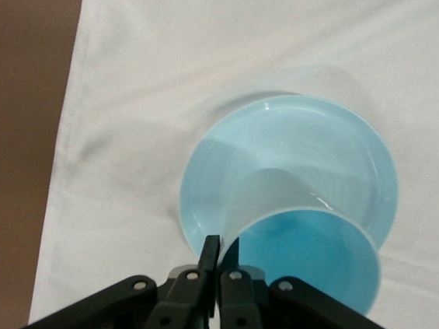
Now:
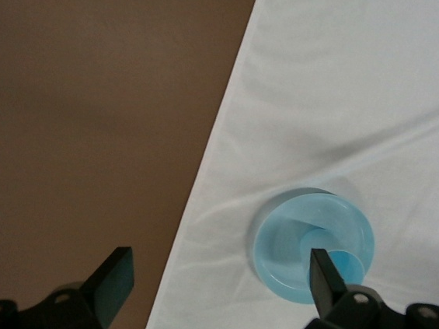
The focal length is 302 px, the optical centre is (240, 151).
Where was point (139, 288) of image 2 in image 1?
[3, 277]
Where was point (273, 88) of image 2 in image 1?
out of view
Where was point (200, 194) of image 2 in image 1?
[81, 109]
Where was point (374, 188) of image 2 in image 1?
[398, 92]
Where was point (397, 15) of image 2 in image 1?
out of view
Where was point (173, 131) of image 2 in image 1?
out of view
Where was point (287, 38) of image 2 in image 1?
out of view
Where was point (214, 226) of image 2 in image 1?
[114, 169]
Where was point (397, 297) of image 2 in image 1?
[434, 284]
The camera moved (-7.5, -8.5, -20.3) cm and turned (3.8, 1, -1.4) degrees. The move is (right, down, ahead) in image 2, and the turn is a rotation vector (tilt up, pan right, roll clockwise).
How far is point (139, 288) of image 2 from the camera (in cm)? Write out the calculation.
In image 1: (3, 277)
Lens distortion: small
Without the rotation = (3, 277) rotated by (-3.8, -1, 1.4) degrees = (-16, 297)
Disparity in x = -16 - 139 = -155 px
Pixels from centre = -16 - 240 = -256 px
Depth = (focal length * move right - pixels from centre * move ahead) / disparity = (302 * (-7.5) - (-256) * (-20.3)) / (-155) = (-2265 - 5196.8) / (-155) = -7461.8 / (-155) = 48.1 cm
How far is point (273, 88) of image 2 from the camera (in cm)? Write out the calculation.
In image 1: out of view, so can't triangulate
Estimated depth ≈ 42.2 cm
